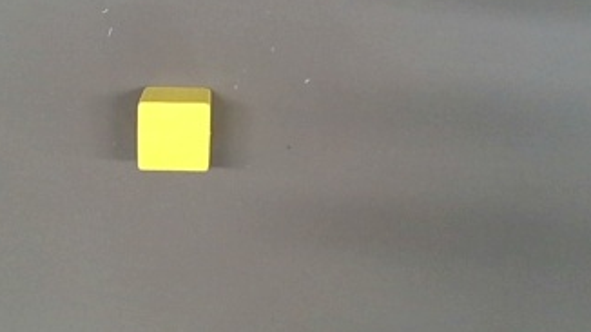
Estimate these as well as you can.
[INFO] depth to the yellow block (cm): 47.8
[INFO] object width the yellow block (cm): 4.8
